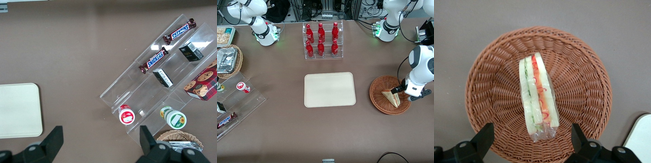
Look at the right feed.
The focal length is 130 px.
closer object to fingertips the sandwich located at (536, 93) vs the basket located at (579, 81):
sandwich
